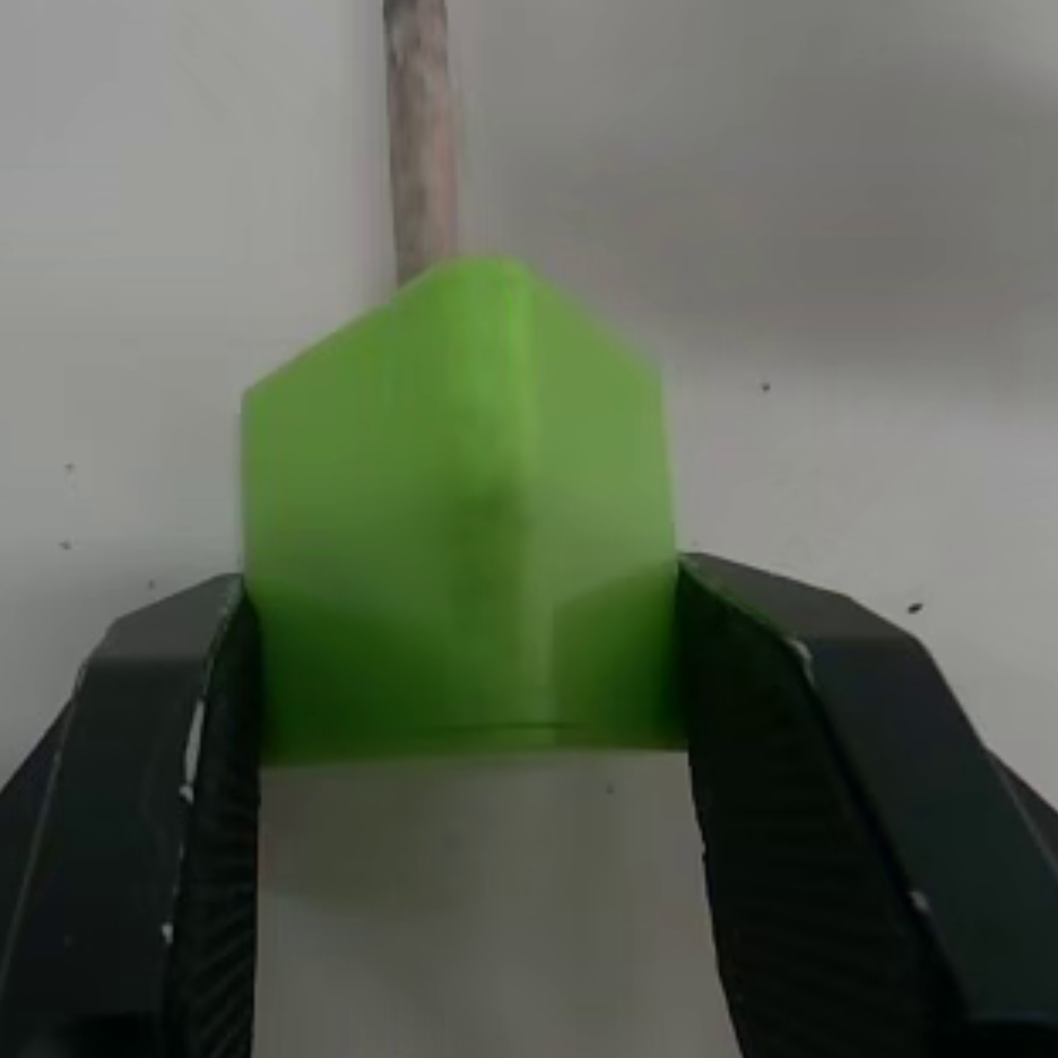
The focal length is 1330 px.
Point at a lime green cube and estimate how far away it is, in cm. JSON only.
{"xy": [459, 513], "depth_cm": 8.2}
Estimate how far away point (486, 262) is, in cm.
8.6
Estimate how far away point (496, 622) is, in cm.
8.0
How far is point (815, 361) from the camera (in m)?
0.117
